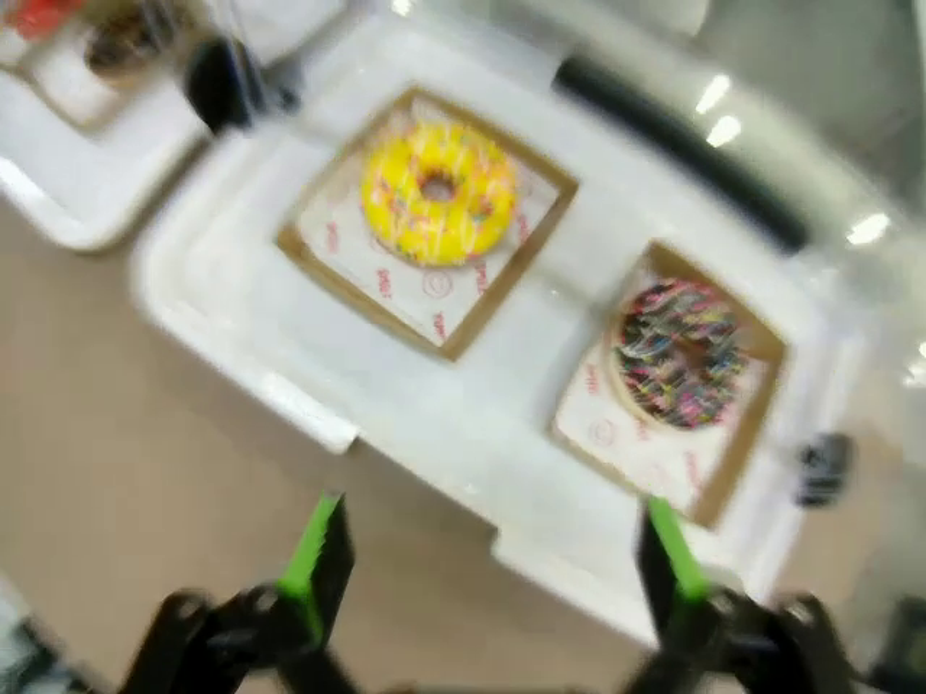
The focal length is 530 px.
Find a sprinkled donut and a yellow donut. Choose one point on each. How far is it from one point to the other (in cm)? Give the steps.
Sprinkled donut: pixel (676, 360), depth ≈ 29.2 cm
Yellow donut: pixel (449, 230), depth ≈ 29.6 cm
Gap across the image ≈ 15.3 cm
Depth gap = 29.6 - 29.2 = 0.4 cm
Distance = √(gap across the image² + depth gap²) = √(15.3² + 0.4²) = 15.3 cm
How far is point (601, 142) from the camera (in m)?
0.352
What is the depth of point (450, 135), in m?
0.303
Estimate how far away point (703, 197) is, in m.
0.355
